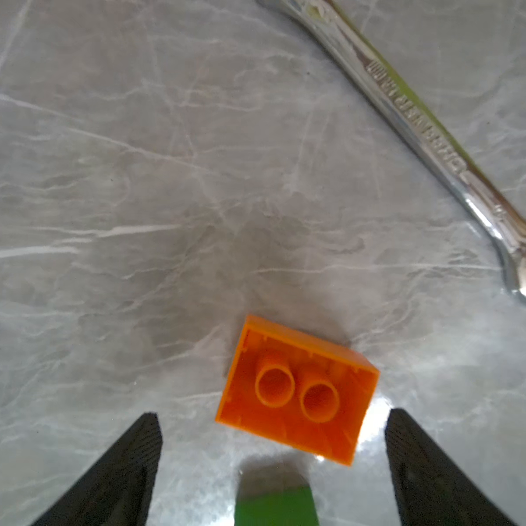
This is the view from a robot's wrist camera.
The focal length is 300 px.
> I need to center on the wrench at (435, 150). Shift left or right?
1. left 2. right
2. right
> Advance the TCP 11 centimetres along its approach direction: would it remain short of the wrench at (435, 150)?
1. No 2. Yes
1. No
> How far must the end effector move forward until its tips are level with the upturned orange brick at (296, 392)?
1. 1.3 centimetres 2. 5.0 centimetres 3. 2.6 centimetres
1. 1.3 centimetres
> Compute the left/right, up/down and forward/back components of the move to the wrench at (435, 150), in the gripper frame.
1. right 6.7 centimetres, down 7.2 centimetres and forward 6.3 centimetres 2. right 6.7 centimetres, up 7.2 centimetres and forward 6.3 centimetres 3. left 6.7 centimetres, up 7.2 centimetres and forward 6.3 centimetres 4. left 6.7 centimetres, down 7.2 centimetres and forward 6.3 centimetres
2. right 6.7 centimetres, up 7.2 centimetres and forward 6.3 centimetres
